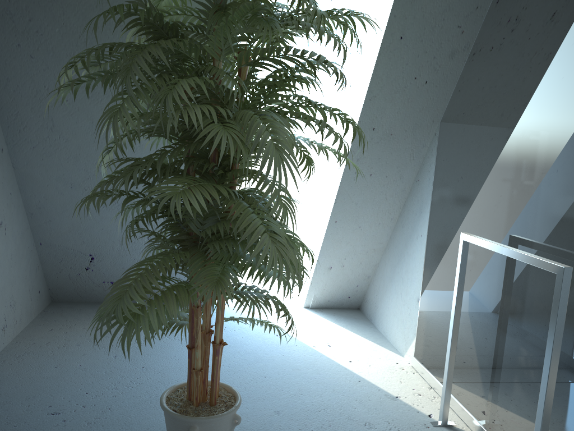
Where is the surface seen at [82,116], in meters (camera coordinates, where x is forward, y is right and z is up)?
(2.45, -1.01, 0.49)

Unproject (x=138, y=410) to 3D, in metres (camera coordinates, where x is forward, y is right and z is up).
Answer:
(2.13, -0.64, -0.84)

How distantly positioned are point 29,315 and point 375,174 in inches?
88.3

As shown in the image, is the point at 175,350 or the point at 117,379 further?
the point at 175,350

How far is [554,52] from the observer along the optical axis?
5.84 ft

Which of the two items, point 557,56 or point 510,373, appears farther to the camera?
point 510,373

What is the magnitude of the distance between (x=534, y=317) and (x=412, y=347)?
3.62 ft

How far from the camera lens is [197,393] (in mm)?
1707

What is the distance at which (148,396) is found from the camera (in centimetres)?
226

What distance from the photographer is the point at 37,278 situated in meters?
3.13

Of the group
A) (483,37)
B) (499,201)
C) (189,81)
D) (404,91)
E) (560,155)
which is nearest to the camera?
(189,81)

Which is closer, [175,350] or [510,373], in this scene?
[510,373]

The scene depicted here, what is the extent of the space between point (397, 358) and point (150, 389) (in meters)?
1.41

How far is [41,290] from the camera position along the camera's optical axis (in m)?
3.23

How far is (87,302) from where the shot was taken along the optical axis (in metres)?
3.49

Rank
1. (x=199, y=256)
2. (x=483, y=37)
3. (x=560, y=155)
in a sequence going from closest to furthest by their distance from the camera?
1. (x=199, y=256)
2. (x=560, y=155)
3. (x=483, y=37)

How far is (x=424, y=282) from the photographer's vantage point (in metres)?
2.72

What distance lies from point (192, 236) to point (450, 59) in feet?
5.15

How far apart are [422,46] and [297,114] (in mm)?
1103

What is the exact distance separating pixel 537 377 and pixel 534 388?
0.04m

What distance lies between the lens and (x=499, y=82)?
2.11 metres

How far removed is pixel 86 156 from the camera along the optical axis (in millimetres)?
2623

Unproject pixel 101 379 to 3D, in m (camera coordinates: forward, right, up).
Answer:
(2.39, -0.89, -0.79)
